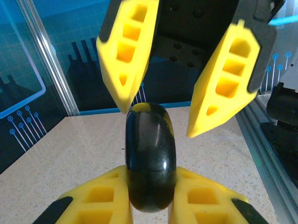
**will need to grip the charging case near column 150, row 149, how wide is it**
Side to side, the width of the charging case near column 150, row 149 is about 1.8 centimetres.

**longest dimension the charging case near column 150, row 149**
Measured end to end, the charging case near column 150, row 149 is approximately 4.3 centimetres.

